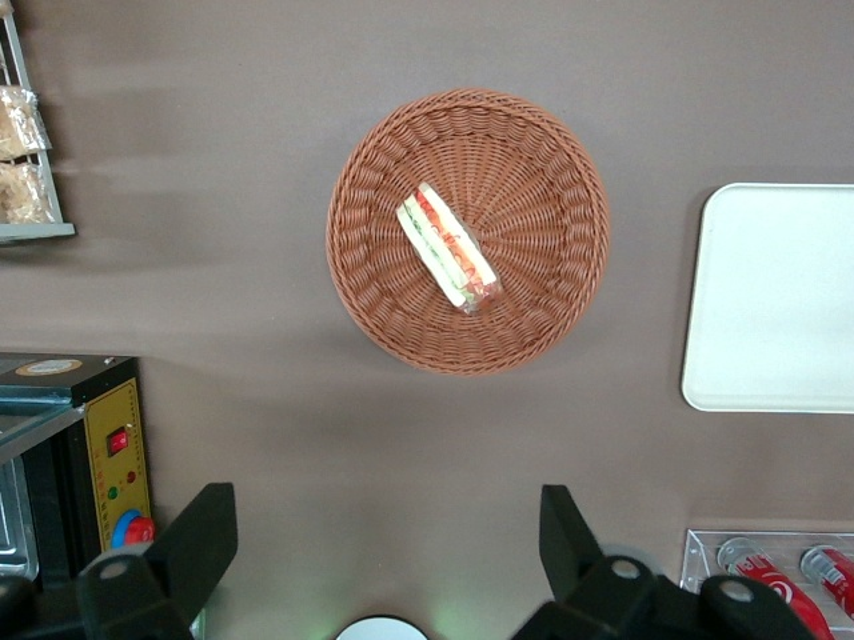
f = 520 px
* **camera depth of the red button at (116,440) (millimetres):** 582
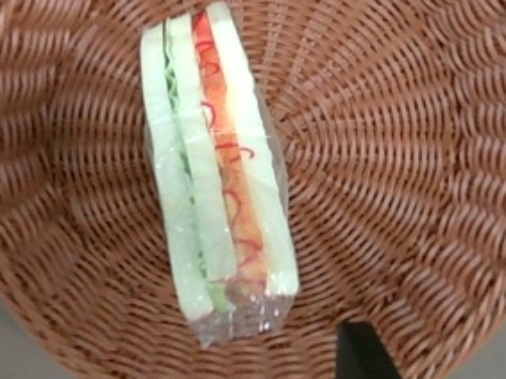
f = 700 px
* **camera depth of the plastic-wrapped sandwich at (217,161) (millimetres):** 290
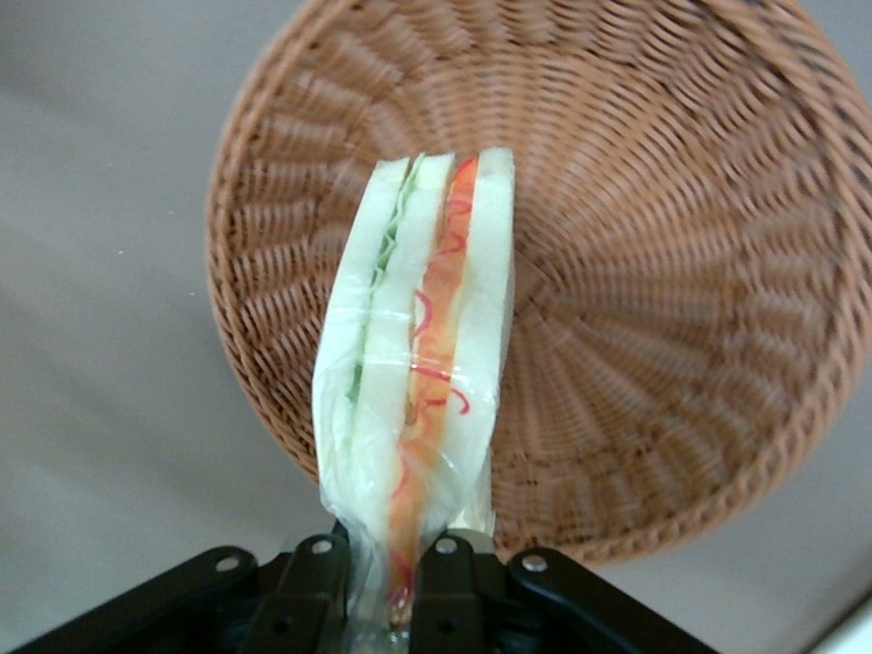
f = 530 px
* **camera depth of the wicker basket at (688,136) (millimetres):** 234
